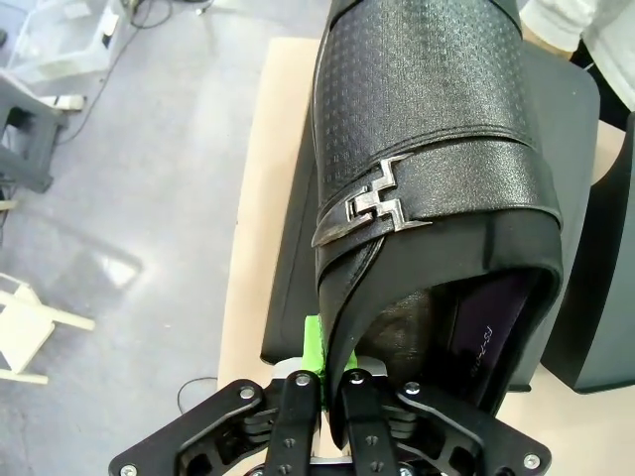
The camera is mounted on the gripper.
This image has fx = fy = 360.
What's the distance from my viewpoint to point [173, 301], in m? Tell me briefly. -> Maybe 1.112 m.
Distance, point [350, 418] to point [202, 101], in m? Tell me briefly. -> About 1.267 m.
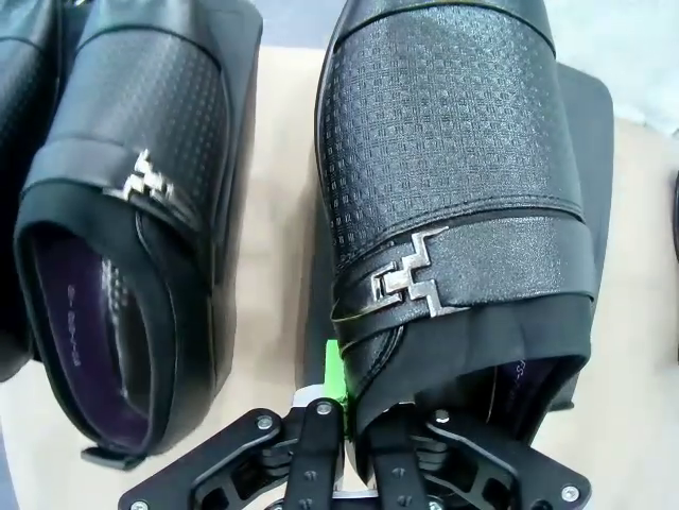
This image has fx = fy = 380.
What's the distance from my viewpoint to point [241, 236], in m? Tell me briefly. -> Maybe 0.295 m.
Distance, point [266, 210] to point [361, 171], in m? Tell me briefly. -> About 0.205 m.
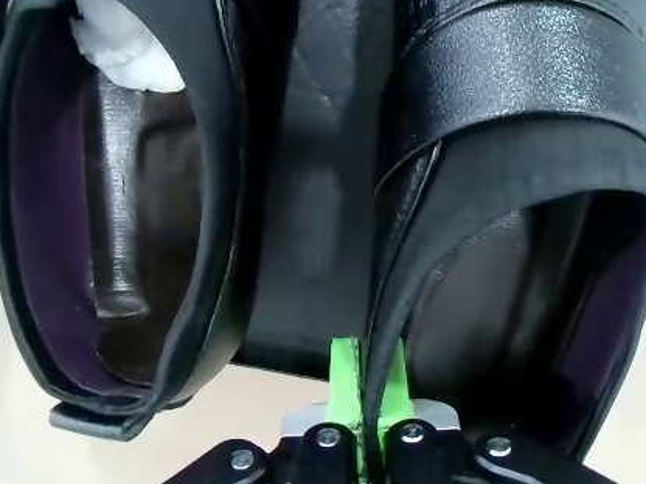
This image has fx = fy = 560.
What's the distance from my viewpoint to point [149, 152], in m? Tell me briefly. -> Maybe 0.174 m.
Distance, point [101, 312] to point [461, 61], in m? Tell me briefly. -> About 0.141 m.
